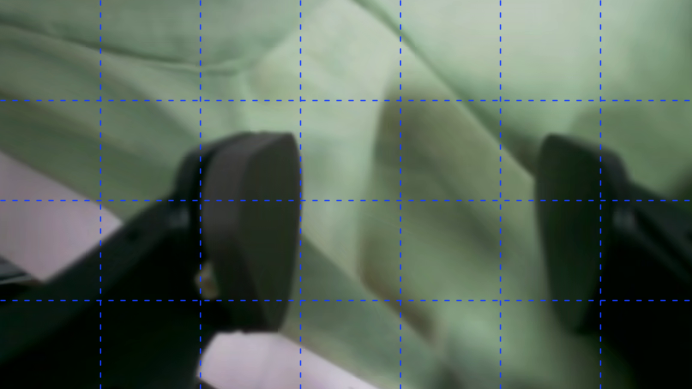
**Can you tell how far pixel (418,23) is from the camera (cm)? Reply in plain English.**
Pixel (418,23) has a depth from the camera of 18.1 centimetres.

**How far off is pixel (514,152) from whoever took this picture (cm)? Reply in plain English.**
From the viewpoint of this photo, pixel (514,152) is 16.0 centimetres away.

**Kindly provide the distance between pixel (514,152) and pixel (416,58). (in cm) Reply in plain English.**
The straight-line distance between pixel (514,152) and pixel (416,58) is 5.5 centimetres.

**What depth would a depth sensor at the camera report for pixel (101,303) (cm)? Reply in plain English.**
Seen from the camera, pixel (101,303) lies at a depth of 6.9 centimetres.

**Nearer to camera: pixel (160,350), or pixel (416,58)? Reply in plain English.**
When pixel (160,350) and pixel (416,58) are compared by distance to the camera, the closer is pixel (160,350).

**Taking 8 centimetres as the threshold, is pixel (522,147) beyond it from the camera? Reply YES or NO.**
YES

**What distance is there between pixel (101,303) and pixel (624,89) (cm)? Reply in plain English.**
Pixel (101,303) and pixel (624,89) are 14.9 centimetres apart.

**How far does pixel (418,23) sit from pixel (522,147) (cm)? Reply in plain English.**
The actual distance between pixel (522,147) and pixel (418,23) is close to 6.5 centimetres.

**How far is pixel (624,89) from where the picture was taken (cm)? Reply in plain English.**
The camera is separated from pixel (624,89) by 13.9 centimetres.

